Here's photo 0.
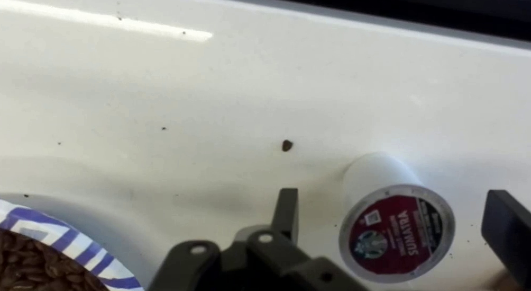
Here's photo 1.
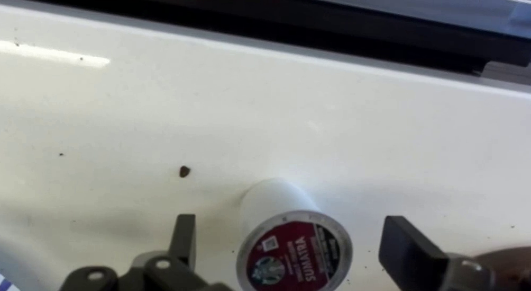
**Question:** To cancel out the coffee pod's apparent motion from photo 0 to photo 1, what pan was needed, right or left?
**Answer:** left

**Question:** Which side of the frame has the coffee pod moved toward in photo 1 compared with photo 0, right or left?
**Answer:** left

